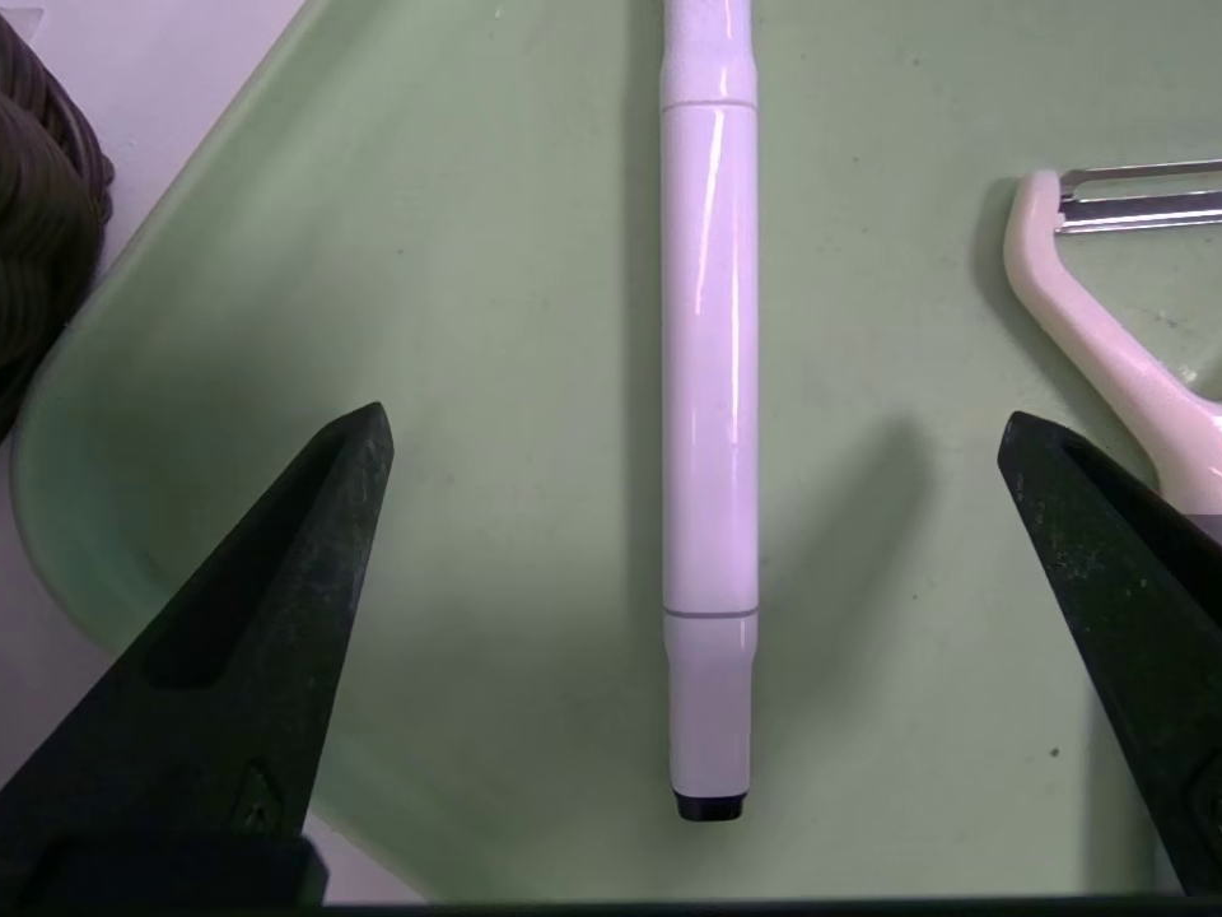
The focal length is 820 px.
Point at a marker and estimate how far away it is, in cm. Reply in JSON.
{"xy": [710, 419], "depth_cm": 13.2}
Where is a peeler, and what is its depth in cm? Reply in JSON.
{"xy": [1211, 317], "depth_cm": 14.1}
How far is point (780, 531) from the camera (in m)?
0.147
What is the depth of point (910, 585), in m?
0.147
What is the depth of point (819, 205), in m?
0.142
